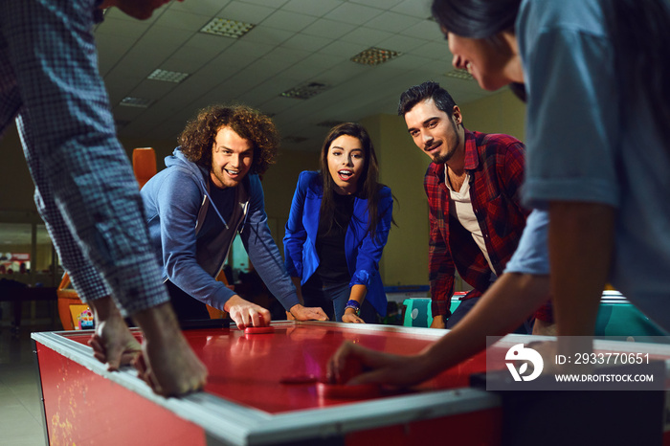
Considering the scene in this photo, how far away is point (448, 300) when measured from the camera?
2.53 metres

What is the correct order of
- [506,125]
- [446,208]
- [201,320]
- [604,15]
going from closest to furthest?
[604,15], [201,320], [446,208], [506,125]

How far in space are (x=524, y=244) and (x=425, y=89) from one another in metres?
1.66

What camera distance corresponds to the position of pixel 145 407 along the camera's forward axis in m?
0.84

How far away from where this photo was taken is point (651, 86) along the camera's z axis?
661 mm

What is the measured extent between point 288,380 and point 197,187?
1402mm

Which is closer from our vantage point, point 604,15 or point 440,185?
point 604,15

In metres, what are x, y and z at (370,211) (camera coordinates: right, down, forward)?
(0.18, -0.06, 2.79)

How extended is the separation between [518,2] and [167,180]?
1.58 metres

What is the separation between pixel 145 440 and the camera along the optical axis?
2.84 ft

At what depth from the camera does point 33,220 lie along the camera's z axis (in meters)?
11.5

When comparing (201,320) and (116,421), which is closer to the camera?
(116,421)

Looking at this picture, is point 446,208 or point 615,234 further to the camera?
point 446,208

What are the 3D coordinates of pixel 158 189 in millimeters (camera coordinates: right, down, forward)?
(-682, -128, 2156)

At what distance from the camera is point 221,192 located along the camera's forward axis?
230 cm

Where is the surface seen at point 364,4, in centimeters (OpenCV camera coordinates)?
(30, -228, 582)

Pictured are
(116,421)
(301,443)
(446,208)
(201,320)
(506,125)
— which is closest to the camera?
(301,443)

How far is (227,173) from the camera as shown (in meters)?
2.23

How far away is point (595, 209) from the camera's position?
0.65m

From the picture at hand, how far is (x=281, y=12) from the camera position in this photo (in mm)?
6004

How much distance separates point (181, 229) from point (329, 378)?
1296mm

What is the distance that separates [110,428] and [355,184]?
6.53 ft

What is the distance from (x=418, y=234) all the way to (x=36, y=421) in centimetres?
752
